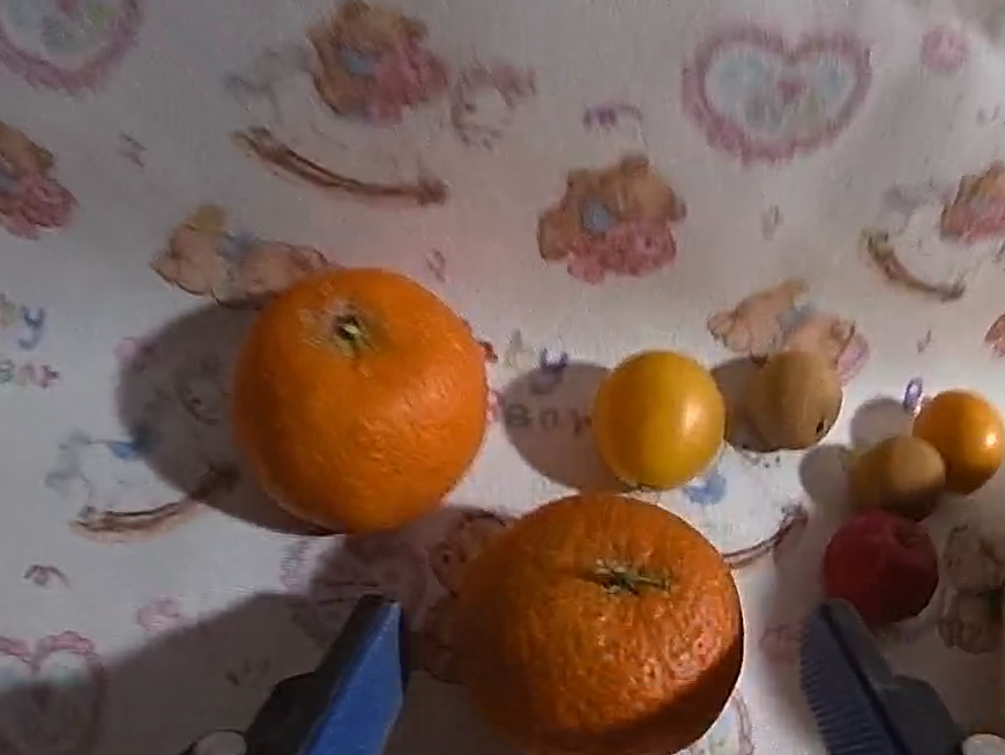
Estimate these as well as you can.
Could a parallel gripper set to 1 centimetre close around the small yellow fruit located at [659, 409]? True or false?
False.

